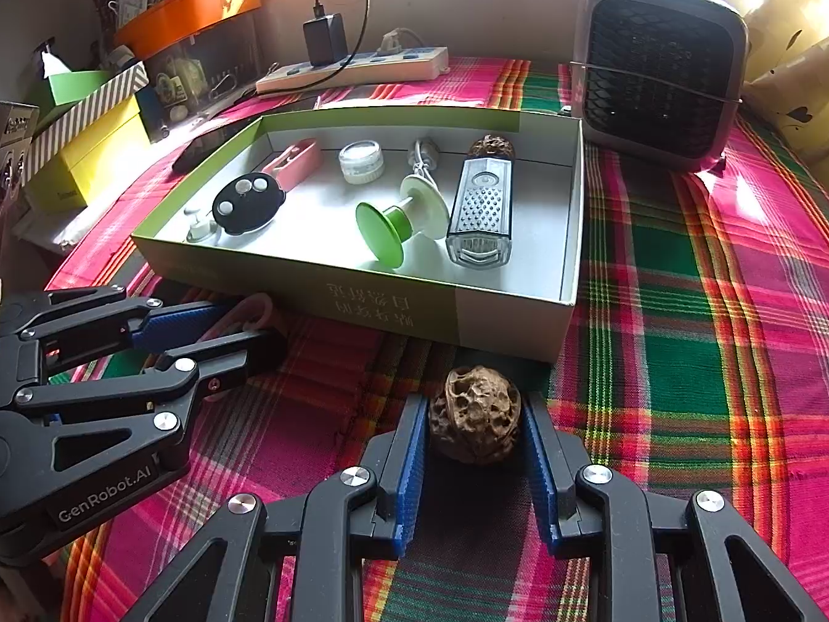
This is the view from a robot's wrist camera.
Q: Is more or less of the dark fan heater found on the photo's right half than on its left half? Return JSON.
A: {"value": "more"}
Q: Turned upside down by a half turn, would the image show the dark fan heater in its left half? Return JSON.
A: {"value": "yes"}
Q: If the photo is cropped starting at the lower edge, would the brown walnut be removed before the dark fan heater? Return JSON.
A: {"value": "yes"}
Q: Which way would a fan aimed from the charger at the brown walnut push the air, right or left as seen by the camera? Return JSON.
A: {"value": "right"}
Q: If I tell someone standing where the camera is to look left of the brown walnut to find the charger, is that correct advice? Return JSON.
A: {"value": "yes"}
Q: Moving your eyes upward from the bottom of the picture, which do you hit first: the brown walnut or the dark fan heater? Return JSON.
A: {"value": "the brown walnut"}
